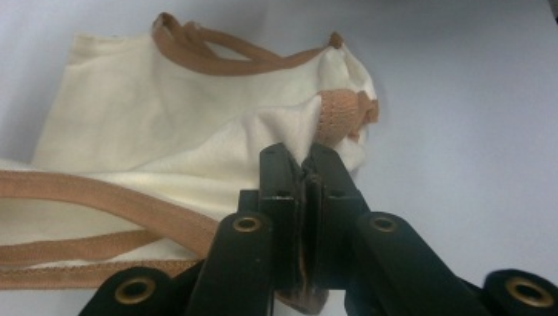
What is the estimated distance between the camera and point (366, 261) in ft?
0.216

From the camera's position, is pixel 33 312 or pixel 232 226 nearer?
pixel 232 226

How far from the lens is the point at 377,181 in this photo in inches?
7.04

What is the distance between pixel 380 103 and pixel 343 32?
61mm

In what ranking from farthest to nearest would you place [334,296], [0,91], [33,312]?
[0,91] → [33,312] → [334,296]

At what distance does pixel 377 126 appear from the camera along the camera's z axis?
19.2cm

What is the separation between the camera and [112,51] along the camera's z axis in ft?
0.856

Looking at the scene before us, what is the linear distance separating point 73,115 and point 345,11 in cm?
21.1

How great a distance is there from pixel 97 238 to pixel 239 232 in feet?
0.315

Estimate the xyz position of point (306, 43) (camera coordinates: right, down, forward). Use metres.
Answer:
(0.018, -0.077, 0.227)

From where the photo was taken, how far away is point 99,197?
4.76 inches

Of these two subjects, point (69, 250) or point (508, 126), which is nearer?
point (69, 250)

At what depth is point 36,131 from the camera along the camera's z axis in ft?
0.797

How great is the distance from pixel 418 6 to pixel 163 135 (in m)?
0.188

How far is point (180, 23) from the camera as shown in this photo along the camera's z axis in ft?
0.855

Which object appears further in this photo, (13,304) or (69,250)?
(13,304)

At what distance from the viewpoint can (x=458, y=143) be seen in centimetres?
17.9

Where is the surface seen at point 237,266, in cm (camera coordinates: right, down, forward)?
(-0.8, 2.0, 6.0)

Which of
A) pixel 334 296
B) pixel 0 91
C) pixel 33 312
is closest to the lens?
pixel 334 296

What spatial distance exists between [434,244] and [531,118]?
8.5cm

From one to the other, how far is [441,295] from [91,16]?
1.107 feet

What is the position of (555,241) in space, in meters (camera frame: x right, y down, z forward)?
(0.122, 0.037, 0.151)

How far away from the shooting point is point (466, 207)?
165 mm
